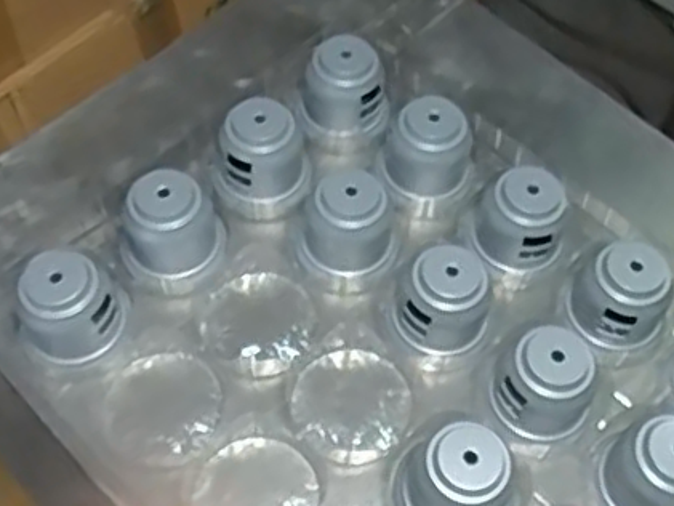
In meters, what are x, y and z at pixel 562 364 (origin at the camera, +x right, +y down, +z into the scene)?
(0.169, 0.083, 0.693)

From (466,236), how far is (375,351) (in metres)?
0.136

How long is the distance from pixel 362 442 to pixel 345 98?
0.315 meters

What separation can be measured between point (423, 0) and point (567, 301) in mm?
395

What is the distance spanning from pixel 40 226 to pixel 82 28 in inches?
20.57

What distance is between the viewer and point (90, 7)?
1274 mm

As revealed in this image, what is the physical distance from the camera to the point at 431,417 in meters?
0.750

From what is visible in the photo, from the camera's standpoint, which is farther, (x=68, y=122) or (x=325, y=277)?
(x=68, y=122)

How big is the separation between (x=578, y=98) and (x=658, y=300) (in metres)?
0.282

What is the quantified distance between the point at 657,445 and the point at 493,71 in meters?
0.447

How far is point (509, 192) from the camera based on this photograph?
2.542 feet

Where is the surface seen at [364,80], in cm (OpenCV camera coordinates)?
(2.5, -15.7, 84.8)

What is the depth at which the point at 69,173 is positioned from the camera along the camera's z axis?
89.9 centimetres

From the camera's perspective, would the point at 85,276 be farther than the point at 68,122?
No

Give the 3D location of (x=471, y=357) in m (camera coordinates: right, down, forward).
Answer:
(0.113, 0.088, 0.781)

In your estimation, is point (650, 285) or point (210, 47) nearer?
point (650, 285)

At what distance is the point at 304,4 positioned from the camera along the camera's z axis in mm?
1005

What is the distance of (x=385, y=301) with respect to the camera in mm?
820

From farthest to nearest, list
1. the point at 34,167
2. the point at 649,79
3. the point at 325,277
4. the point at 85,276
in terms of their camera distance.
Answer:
the point at 649,79 → the point at 34,167 → the point at 325,277 → the point at 85,276

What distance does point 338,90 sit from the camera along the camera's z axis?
2.774ft

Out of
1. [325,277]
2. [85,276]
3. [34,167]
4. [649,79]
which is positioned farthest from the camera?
[649,79]

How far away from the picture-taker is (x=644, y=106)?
216.4 centimetres

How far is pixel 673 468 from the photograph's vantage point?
2.169ft
